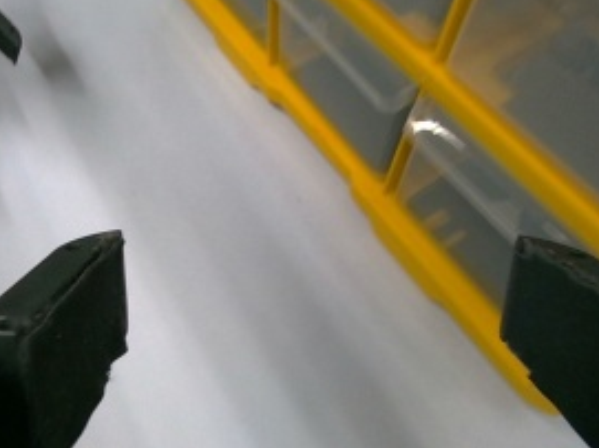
[INFO] the spot at (354, 69) distance from viewpoint: 0.226m
[INFO] camera depth of the spot at (540, 212): 0.182m
[INFO] farther from viewpoint the spot at (182, 325) vs the spot at (261, 89): the spot at (261, 89)
[INFO] the spot at (270, 237) rearward offset from the spot at (341, 418): 0.046m
[INFO] real distance the spot at (540, 212) to the spot at (270, 237): 0.152m
[INFO] the spot at (529, 107) → the spot at (354, 69) length: 0.083m
[INFO] the spot at (529, 107) depth: 0.171m
